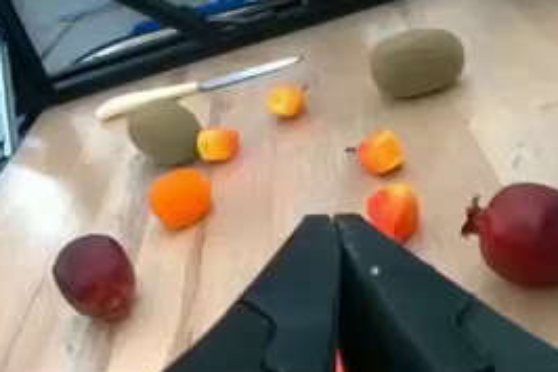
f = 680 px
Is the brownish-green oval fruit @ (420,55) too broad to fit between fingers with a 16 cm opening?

no

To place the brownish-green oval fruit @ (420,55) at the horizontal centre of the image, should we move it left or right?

left

